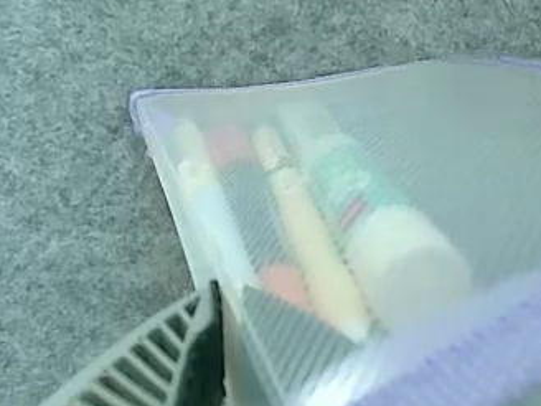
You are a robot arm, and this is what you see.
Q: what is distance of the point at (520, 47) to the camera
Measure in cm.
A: 30.5 centimeters.
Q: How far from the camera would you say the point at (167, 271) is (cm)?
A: The depth is 27.1 centimeters.
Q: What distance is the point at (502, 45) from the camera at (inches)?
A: Roughly 11.9 inches.
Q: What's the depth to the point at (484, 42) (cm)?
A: It's about 30.1 centimeters away.
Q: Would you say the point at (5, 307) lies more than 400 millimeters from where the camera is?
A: No
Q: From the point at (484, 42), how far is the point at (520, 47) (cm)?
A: Estimated: 1.7 centimeters.
